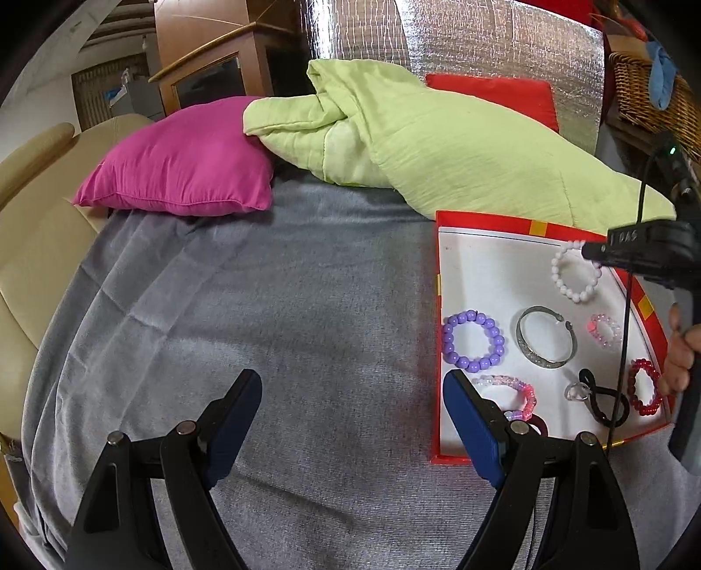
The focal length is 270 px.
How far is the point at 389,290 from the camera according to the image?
0.829ft

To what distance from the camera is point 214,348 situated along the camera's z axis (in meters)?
0.225

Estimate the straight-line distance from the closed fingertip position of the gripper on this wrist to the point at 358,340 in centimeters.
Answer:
8.7

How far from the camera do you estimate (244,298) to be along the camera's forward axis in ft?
0.893

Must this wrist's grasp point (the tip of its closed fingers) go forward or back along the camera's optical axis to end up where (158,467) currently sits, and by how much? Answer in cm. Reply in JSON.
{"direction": "back", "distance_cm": 7.5}

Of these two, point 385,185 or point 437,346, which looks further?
point 385,185

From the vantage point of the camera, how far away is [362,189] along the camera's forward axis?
1.168 feet

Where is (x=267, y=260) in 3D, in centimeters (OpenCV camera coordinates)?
(-10.2, -5.0, 32.0)

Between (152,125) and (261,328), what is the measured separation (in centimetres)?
44.5

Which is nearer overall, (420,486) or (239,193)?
(420,486)

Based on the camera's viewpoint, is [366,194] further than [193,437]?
Yes

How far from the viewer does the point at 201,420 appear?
0.074 metres

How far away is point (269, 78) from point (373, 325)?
29.57 inches

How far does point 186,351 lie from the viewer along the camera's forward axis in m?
0.227

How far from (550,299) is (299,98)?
0.407 m

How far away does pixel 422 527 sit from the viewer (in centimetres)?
11.4

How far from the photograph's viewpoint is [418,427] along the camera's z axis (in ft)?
0.535

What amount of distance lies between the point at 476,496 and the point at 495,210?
0.977 feet

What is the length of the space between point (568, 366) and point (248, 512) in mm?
263

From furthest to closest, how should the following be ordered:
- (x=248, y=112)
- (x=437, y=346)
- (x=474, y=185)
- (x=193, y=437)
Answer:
1. (x=248, y=112)
2. (x=474, y=185)
3. (x=437, y=346)
4. (x=193, y=437)

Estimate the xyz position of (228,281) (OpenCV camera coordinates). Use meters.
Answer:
(-0.146, -0.024, 0.299)

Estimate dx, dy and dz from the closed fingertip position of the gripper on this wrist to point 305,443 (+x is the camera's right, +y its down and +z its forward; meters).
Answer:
(-0.030, 0.061, 0.032)

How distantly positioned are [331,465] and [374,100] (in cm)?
37.5

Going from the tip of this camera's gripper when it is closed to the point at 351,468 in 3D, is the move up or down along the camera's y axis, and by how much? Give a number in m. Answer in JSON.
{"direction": "down", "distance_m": 0.072}

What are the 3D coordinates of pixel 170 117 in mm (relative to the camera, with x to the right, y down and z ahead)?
(-347, -353, 339)

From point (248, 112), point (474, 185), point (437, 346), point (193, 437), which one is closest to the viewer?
point (193, 437)

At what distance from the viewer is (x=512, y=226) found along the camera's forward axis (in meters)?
0.275
